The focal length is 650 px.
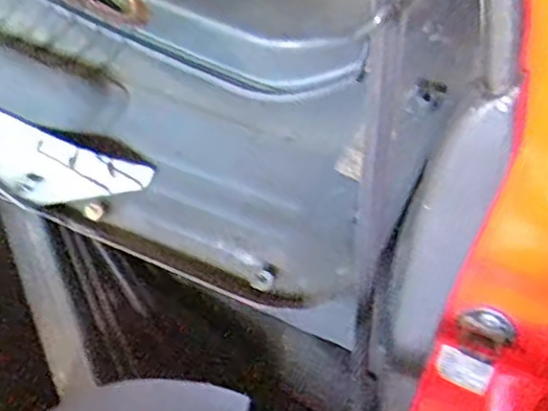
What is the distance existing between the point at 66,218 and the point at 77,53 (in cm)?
27.9

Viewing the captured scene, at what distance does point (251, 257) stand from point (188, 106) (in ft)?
0.803

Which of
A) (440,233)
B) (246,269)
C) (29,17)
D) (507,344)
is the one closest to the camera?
(440,233)

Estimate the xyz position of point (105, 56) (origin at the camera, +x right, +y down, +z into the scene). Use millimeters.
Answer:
(-251, -220, 956)

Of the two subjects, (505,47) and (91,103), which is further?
(91,103)

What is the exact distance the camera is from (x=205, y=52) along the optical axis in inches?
36.82

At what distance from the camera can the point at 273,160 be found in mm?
829

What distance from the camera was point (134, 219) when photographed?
2.675 ft

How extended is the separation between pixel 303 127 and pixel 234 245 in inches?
7.45

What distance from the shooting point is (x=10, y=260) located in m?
0.915

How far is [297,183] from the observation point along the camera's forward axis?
2.658 feet

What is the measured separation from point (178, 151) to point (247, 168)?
9.7 centimetres

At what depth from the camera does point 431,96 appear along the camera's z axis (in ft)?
2.649

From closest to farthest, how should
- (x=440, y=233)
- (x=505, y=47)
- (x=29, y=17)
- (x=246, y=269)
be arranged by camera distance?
(x=505, y=47)
(x=440, y=233)
(x=246, y=269)
(x=29, y=17)

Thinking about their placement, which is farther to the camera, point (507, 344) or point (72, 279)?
point (72, 279)

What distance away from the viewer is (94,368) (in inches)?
31.45

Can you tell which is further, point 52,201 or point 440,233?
point 52,201

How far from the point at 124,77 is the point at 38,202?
0.739 ft

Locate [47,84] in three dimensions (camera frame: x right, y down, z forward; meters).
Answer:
(-0.321, -0.172, 0.910)

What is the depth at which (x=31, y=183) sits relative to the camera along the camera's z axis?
0.833m

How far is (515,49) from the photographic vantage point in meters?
0.341

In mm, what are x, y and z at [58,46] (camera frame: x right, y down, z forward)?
(-340, -250, 1011)

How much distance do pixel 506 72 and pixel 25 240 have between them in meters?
0.729
